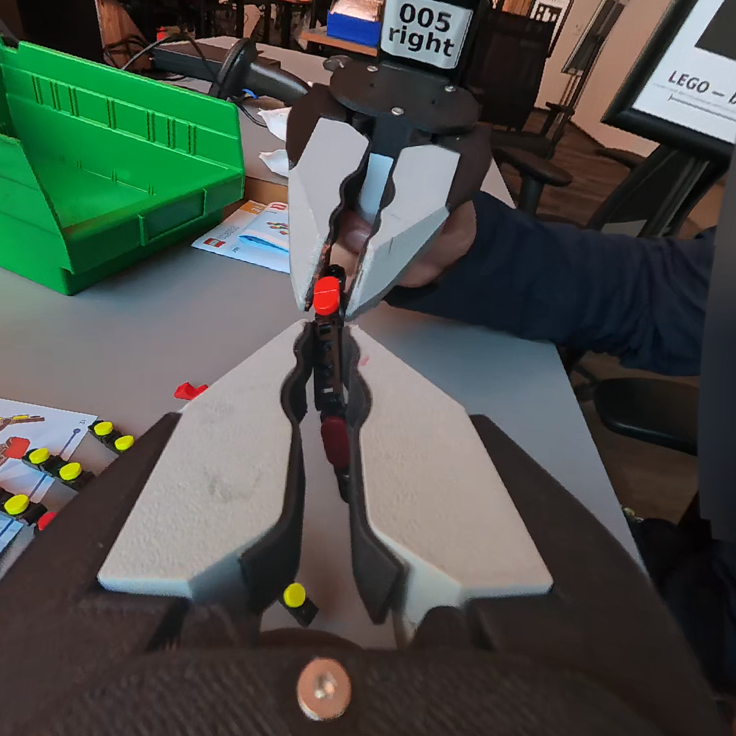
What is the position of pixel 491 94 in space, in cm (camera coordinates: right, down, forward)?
(71.1, -160.8, 278.5)

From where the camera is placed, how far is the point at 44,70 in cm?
42.4

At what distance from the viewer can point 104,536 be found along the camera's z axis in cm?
6.7

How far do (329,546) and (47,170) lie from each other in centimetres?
48.0

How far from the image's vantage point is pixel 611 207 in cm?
106.3

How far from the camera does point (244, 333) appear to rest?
31.2 centimetres

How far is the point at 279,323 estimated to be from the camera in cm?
33.1

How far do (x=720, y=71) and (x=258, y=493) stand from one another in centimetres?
72.5

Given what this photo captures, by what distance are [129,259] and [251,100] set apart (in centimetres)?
55.2

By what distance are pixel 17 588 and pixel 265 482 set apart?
0.123 ft

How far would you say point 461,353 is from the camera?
0.355 metres

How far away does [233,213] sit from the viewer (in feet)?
1.523

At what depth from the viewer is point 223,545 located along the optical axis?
6.7cm

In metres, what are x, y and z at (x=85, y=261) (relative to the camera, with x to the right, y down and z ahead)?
(-0.181, -0.067, 0.278)

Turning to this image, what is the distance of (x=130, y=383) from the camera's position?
0.251m

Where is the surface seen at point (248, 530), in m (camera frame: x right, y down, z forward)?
(-0.019, 0.025, 0.070)

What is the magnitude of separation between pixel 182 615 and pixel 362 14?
2.874 meters

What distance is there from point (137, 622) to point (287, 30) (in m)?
5.892
